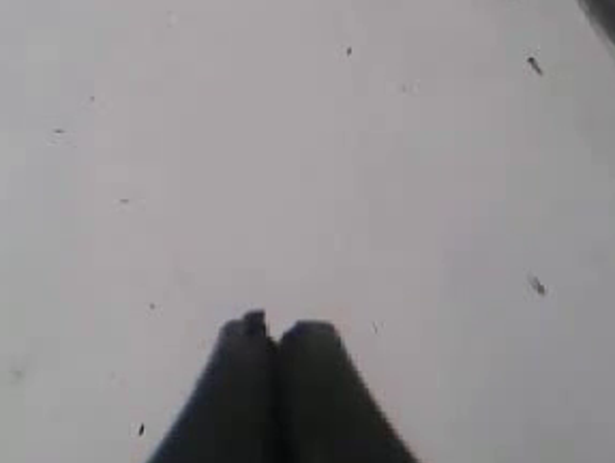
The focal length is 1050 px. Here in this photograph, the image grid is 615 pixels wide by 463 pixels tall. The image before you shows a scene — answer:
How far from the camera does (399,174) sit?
28.1cm

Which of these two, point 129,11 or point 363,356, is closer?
point 363,356

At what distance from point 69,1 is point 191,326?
0.14 m

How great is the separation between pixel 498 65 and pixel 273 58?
0.07 metres

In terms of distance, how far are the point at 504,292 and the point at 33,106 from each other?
0.15 m

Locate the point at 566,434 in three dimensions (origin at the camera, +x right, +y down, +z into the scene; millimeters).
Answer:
(54, 42, 232)

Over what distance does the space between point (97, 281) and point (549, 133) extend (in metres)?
0.12

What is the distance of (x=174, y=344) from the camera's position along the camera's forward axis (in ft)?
0.84

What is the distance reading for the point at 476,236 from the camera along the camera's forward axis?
0.27 metres

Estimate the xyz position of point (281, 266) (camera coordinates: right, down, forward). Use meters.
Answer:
(-0.006, 0.009, 0.266)

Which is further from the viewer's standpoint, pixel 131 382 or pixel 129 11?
pixel 129 11

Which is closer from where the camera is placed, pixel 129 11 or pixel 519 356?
pixel 519 356

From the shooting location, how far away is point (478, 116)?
0.954ft

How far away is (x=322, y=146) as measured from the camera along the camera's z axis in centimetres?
29.0

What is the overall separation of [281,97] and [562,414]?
0.396ft

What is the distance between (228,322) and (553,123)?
10.5 cm

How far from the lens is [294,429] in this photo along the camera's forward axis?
0.09 meters

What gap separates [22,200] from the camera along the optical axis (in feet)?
0.95

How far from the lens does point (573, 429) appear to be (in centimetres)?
23.2

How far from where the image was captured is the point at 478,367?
9.58 inches

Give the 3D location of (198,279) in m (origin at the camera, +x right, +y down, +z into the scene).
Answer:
(-0.027, 0.012, 0.266)
